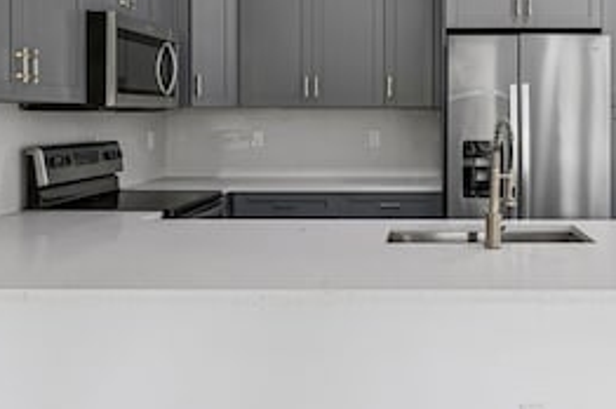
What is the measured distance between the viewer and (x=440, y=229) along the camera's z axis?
8.83 feet

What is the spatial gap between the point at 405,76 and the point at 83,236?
246cm

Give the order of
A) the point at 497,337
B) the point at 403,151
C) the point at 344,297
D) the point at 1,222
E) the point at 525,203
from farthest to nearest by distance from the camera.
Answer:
the point at 403,151
the point at 525,203
the point at 1,222
the point at 497,337
the point at 344,297

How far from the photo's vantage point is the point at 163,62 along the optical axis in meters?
4.01

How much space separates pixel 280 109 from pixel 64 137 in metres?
1.42

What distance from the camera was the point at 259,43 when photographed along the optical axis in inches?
189

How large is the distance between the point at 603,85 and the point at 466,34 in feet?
2.45

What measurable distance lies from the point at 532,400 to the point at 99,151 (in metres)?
2.50

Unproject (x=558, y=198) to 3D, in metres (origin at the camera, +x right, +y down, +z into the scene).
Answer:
(1.23, -0.03, 4.15)

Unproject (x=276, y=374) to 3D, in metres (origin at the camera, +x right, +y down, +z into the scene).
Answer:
(-0.07, 0.43, 2.33)

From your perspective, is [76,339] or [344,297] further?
[76,339]

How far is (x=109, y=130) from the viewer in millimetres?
4374

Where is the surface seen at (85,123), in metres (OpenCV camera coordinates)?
(-1.01, -0.39, 4.14)

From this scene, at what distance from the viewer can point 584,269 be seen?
1968 millimetres

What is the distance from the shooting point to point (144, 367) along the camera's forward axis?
2355 millimetres

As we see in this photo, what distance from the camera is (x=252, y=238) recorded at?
2.46 m

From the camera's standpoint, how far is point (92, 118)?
4.20m

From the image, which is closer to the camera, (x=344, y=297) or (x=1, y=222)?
(x=344, y=297)

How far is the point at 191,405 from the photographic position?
7.72 ft

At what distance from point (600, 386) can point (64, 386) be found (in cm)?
138

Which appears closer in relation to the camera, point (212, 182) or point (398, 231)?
point (398, 231)

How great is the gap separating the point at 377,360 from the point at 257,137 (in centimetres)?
300

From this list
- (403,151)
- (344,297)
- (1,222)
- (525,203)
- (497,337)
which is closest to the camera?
(344,297)
